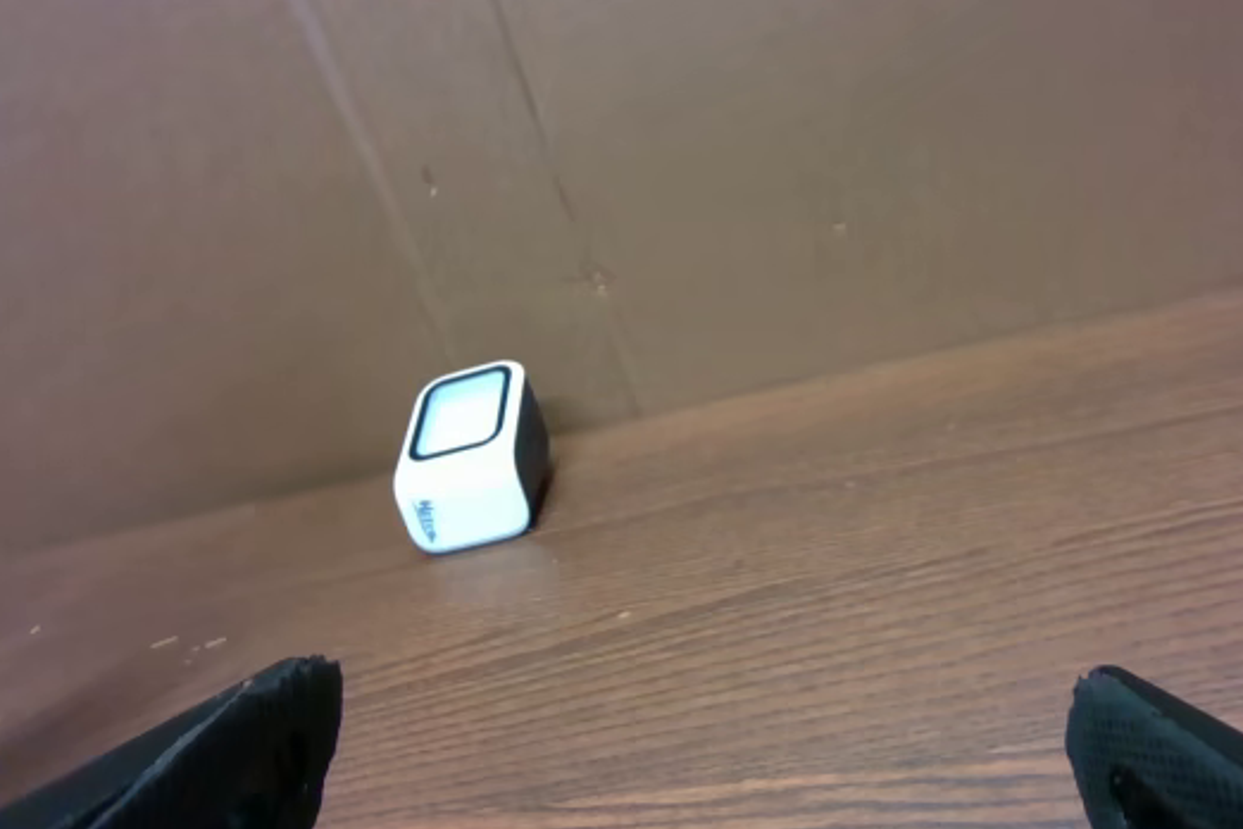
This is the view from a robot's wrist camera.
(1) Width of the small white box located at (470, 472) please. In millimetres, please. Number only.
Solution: 111
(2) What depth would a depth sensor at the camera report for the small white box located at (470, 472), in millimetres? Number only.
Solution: 521
